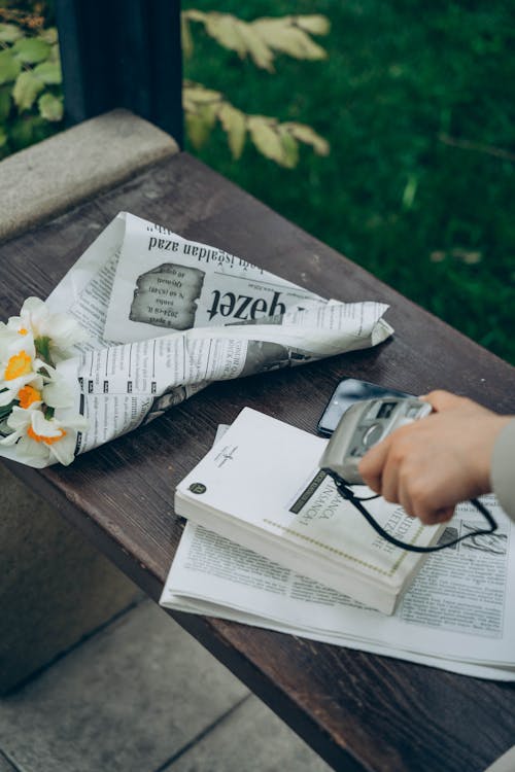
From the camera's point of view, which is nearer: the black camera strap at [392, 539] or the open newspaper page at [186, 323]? the black camera strap
